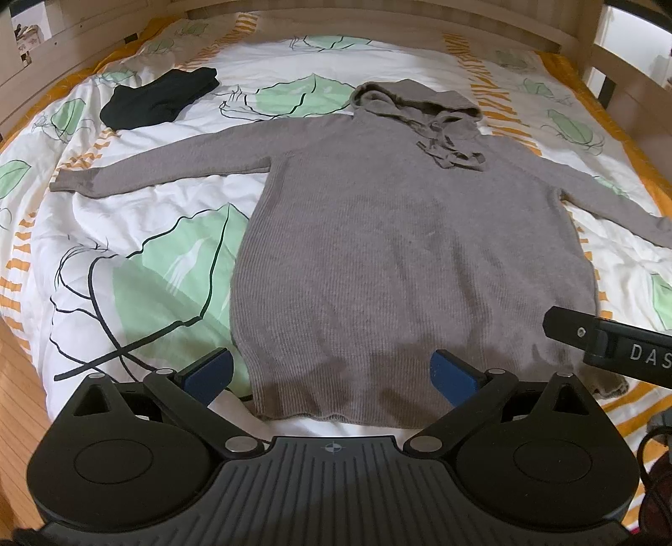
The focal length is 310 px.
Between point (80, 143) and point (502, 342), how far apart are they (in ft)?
2.756

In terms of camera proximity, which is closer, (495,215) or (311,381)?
(311,381)

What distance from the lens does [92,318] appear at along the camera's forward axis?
0.593 feet

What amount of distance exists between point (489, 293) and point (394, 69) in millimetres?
655

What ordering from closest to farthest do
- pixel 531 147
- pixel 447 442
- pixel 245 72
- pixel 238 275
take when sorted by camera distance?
pixel 447 442
pixel 238 275
pixel 531 147
pixel 245 72

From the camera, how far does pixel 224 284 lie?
0.947 feet

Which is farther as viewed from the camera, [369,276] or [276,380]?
[369,276]

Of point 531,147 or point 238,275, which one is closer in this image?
point 238,275

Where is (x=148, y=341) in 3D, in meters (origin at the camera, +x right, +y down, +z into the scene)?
(-0.131, 0.044, 0.192)

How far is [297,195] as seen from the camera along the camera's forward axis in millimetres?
358

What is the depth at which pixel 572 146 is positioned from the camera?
478 mm

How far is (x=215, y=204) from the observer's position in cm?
35.7

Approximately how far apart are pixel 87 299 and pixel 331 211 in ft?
0.851

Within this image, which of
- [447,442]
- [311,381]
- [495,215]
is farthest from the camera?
[495,215]

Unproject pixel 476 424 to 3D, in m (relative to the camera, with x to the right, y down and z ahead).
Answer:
(0.035, 0.035, 0.065)

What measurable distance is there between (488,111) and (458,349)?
0.552 meters

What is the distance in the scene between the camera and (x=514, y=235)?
322mm

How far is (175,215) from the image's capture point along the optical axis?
0.342 meters

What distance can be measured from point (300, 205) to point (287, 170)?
0.248 ft

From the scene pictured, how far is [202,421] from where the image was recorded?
0.067m

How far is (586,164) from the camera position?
0.444m

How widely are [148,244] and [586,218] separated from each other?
604mm

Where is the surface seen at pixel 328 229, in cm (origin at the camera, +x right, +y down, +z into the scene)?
(-0.4, -5.4, 32.4)
